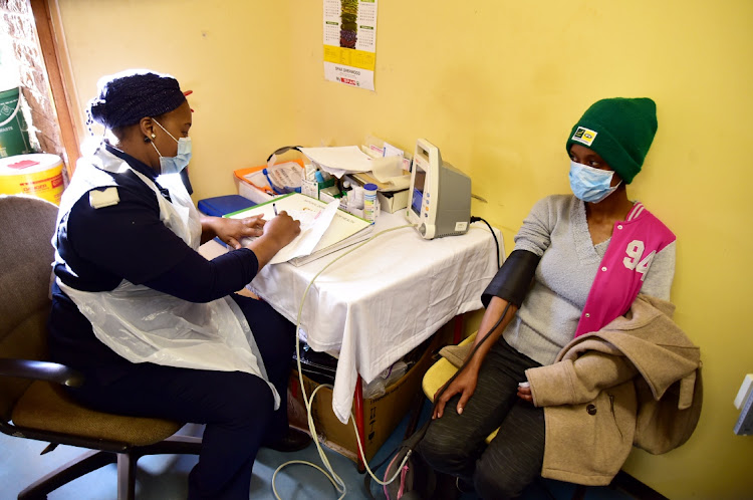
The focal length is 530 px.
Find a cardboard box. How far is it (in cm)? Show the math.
Position in the image: (372, 408)
Edges: (298, 428), (451, 337)
Apparent span = sqrt((451 - 298)**2 + (428 - 337)**2) = 178 px
Actual span ~ 55.8 cm
Distance = focal length * actual span / apparent span = 530 * 55.8 / 178 = 166.1 cm
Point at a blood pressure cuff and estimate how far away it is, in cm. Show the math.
Position in the image: (512, 278)
Edges: (487, 306), (534, 253)
Apparent span = sqrt((534 - 487)**2 + (306 - 253)**2) = 71 px
Actual span ~ 19.0 cm
Distance = focal length * actual span / apparent span = 530 * 19.0 / 71 = 141.8 cm
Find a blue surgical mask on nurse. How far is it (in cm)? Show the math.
Position in the image: (176, 160)
Edges: (161, 123), (176, 173)
Apparent span = sqrt((176 - 161)**2 + (173 - 123)**2) = 52 px
Actual span ~ 12.8 cm
Distance = focal length * actual span / apparent span = 530 * 12.8 / 52 = 130.5 cm
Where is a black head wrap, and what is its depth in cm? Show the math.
Position in the image: (134, 97)
Edges: (87, 109), (180, 87)
Apparent span = sqrt((180 - 87)**2 + (109 - 87)**2) = 96 px
Actual span ~ 21.3 cm
Distance = focal length * actual span / apparent span = 530 * 21.3 / 96 = 117.6 cm
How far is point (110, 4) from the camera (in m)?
1.719
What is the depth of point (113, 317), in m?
1.250
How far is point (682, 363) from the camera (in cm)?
120.2
